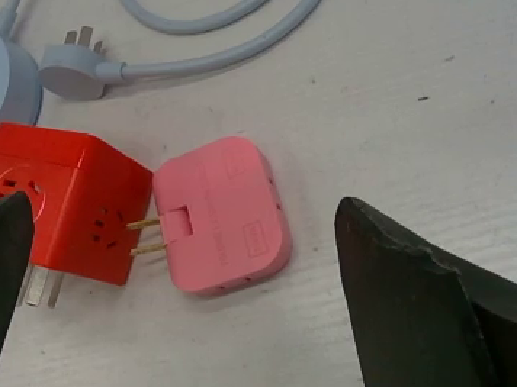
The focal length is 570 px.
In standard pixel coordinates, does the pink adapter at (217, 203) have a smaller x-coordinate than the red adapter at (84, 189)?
no

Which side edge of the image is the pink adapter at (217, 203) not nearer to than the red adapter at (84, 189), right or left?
left

